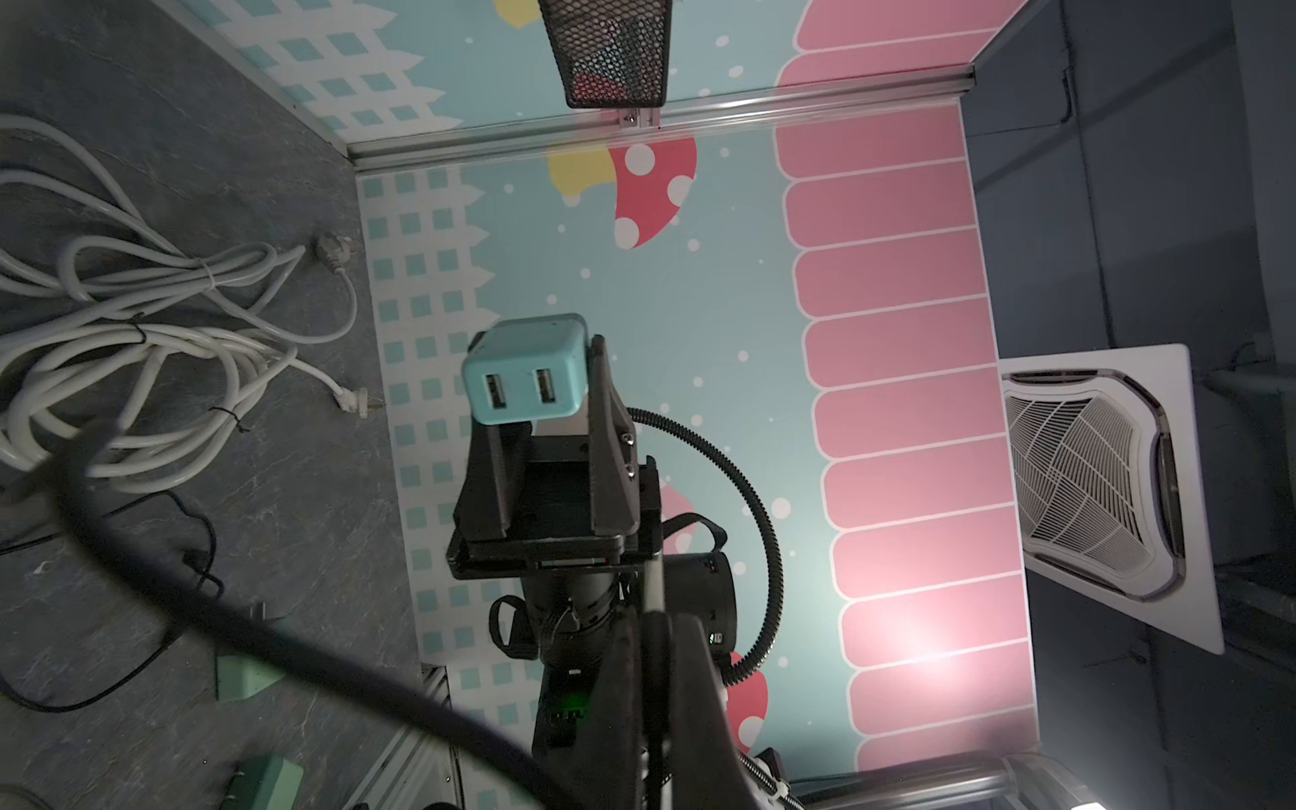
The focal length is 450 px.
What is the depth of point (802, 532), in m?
0.702
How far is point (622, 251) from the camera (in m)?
0.708
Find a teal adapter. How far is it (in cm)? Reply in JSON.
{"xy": [524, 366], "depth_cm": 16.0}
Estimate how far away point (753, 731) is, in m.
0.700
